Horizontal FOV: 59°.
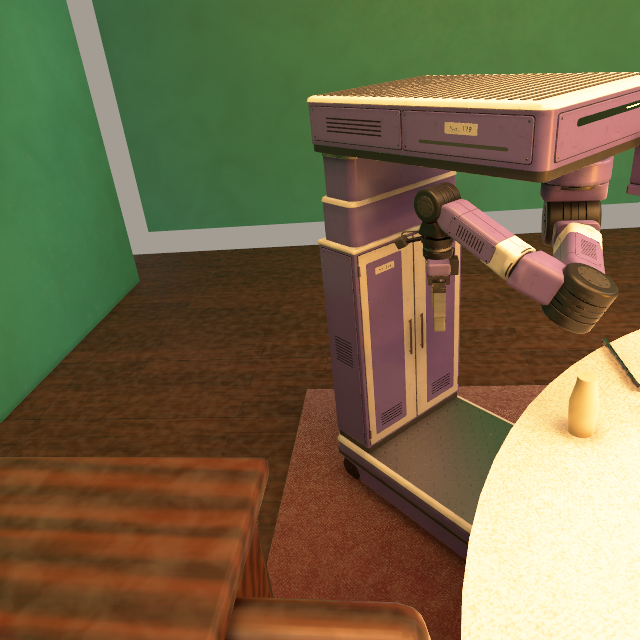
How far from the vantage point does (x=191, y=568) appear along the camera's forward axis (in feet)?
2.056

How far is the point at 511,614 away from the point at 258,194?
4.634 metres

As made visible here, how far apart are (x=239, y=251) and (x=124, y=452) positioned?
247.8cm

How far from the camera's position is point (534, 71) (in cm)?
439.3

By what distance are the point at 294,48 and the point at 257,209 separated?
1384 mm

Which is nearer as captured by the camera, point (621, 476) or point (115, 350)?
point (621, 476)

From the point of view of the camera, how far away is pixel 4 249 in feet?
9.188

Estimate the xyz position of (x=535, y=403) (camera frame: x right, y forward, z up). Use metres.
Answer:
(0.476, 1.241, -0.184)

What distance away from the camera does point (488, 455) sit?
6.329ft

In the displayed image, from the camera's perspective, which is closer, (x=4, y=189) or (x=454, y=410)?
(x=454, y=410)

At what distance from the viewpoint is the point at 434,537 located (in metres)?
1.860

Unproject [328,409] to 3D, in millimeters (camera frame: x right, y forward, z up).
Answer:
(39, 2547, -406)

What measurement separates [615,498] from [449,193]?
647 millimetres

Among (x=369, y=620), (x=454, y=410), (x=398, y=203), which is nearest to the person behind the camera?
(x=369, y=620)

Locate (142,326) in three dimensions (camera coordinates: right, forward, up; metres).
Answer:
(-1.118, 3.541, -0.041)

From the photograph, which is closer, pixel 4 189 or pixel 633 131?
pixel 633 131

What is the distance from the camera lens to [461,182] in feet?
15.901

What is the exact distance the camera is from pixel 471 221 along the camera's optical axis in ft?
3.592

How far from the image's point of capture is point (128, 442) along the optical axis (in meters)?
2.497

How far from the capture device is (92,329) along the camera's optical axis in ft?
11.720

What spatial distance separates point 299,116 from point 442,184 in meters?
3.876

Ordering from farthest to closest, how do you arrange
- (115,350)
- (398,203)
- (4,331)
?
(115,350), (4,331), (398,203)

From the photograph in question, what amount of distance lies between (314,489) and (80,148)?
2.655m
